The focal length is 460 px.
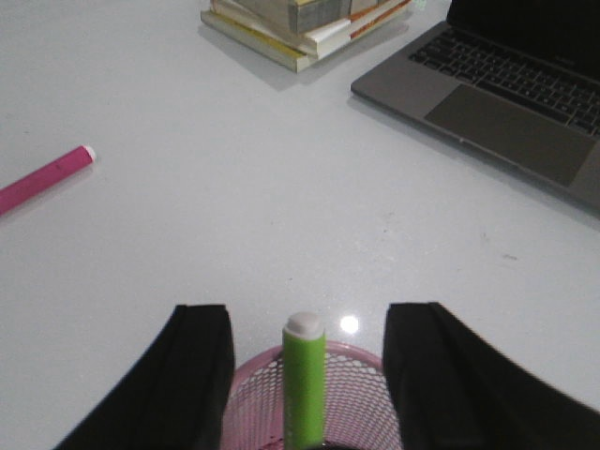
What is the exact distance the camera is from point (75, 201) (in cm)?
35.2

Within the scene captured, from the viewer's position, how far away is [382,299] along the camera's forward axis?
30.8 cm

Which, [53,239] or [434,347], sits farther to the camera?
[53,239]

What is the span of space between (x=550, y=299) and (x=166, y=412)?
12.13 inches

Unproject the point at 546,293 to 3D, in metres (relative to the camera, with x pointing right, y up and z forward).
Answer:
(0.171, -0.055, 0.319)

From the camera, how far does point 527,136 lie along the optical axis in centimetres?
42.4

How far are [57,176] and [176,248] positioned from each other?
0.380 ft

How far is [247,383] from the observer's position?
17.1 centimetres

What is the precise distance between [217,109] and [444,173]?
0.218 meters

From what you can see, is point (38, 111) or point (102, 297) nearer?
point (102, 297)

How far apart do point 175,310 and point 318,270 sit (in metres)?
0.214

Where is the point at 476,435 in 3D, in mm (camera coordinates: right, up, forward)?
(30, -37, 78)

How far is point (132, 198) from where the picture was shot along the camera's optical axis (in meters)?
0.357

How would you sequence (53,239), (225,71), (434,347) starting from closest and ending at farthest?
(434,347), (53,239), (225,71)

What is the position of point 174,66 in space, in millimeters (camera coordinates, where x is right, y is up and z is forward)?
(-129, 156, 490)

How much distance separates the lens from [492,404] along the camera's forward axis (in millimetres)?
80

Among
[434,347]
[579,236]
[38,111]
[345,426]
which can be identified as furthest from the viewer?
[38,111]

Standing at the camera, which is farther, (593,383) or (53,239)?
(53,239)

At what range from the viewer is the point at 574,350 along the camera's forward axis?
0.292 m

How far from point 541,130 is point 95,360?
412 mm

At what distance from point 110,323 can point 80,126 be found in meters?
0.209

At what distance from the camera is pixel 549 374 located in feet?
0.918

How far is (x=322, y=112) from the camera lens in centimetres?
44.7
